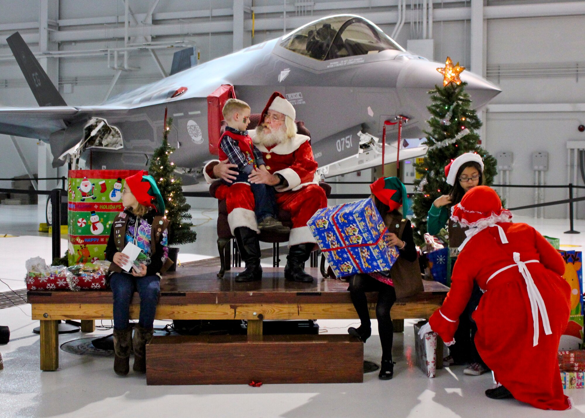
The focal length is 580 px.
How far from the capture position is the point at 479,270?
9.78 ft

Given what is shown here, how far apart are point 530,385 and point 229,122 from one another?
2.36 meters

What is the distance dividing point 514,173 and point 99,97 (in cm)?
1319

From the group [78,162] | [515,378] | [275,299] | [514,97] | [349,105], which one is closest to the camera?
[515,378]

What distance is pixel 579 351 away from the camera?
10.3 feet

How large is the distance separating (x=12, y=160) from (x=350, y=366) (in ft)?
68.0

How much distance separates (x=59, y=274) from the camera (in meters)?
3.40

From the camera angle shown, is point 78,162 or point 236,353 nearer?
point 236,353

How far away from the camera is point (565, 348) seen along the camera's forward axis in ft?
11.2

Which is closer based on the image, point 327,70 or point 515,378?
point 515,378

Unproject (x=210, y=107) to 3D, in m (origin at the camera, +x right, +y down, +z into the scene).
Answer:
(-0.96, -1.19, 6.74)

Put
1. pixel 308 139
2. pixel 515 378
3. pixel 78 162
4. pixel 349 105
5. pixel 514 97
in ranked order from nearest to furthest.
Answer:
pixel 515 378
pixel 308 139
pixel 349 105
pixel 78 162
pixel 514 97

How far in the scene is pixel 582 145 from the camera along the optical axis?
1509 cm

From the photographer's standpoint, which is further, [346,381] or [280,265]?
[280,265]

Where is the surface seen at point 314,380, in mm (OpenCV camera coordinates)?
(121, 940, 3162)

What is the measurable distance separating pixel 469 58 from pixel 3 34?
51.7 feet

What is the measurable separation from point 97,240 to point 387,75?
4.34 meters

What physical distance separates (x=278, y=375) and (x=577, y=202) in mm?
14436

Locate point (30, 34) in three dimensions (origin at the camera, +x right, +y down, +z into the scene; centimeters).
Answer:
(-883, -588, 1947)

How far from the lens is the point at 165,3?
18.3m

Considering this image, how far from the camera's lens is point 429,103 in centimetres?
681

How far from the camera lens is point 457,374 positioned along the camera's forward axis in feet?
11.1

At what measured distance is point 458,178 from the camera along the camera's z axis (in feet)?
12.1
